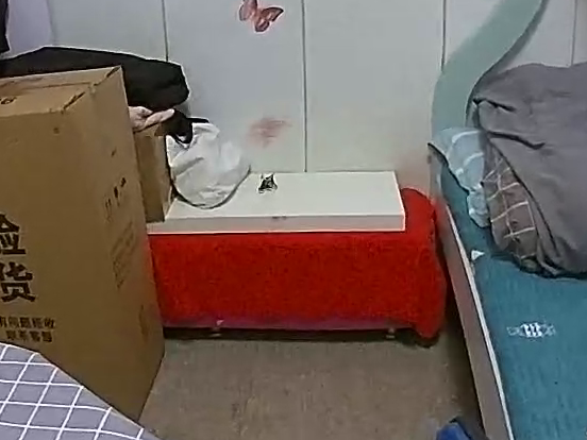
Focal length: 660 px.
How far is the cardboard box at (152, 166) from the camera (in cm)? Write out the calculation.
Physical size ≈ 24.9 cm
Endpoints: (148, 130), (160, 222)
Size in pixels = sqrt((160 - 148)^2 + (222 - 130)^2) = 93 px
Distance = focal length * physical size / size in pixels = 660 * 24.9 / 93 = 176.7 cm
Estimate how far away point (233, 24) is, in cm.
179.5
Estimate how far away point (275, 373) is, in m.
1.754
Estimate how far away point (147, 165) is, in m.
1.703
